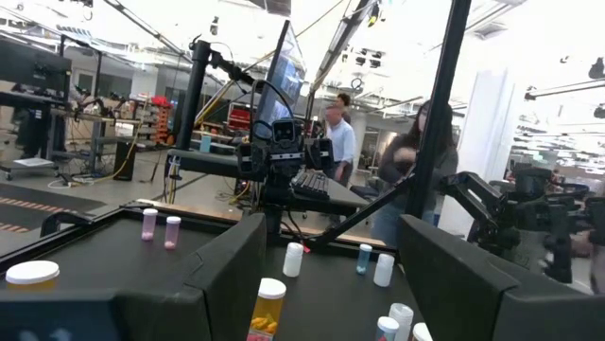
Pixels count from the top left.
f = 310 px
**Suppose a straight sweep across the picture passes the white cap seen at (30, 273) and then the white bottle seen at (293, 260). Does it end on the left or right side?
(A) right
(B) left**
A

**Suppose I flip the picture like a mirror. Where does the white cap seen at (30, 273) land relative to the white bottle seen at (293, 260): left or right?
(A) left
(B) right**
B

